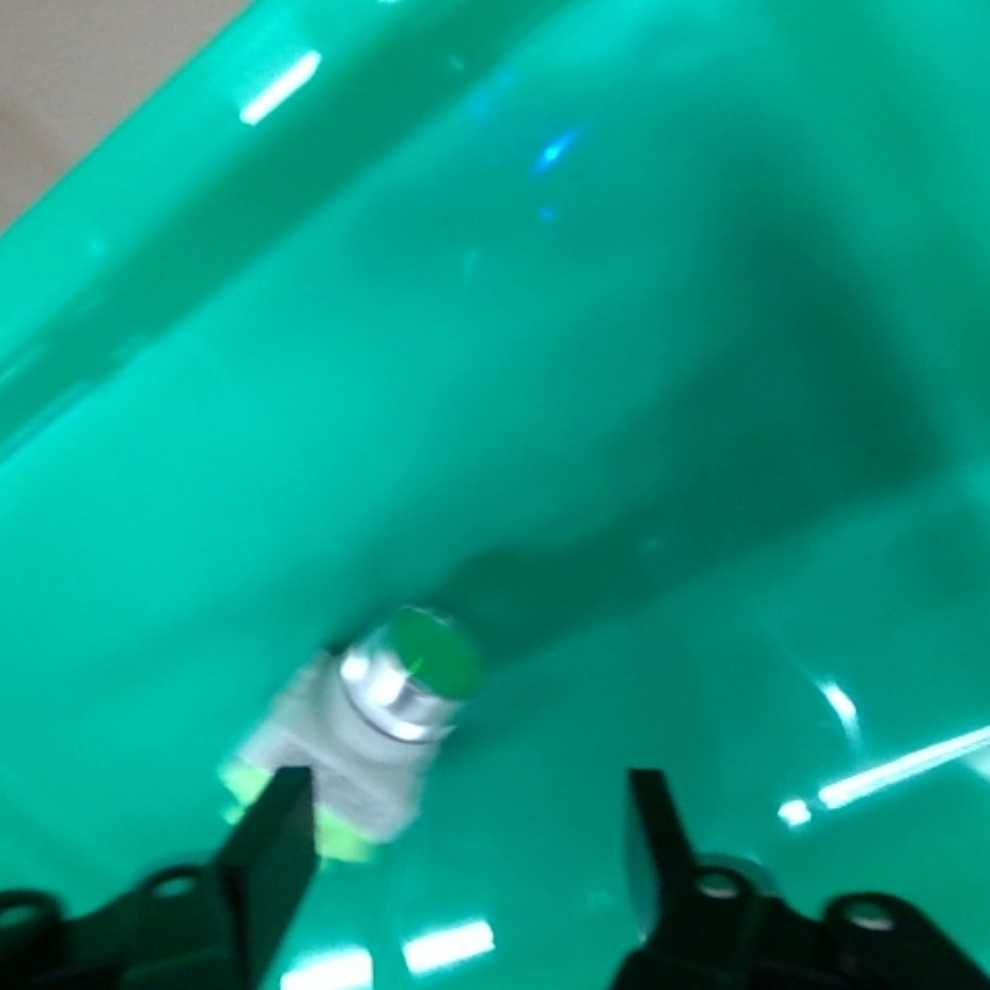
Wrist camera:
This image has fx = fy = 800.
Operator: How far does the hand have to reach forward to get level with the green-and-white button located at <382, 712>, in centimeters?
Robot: Approx. 1.9cm
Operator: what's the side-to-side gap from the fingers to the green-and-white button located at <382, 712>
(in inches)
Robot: 0.8in to the left
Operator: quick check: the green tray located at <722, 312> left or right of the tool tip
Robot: Right
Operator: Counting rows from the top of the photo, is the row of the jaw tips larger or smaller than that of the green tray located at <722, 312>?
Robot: Larger
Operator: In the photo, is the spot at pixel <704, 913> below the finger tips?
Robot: Yes
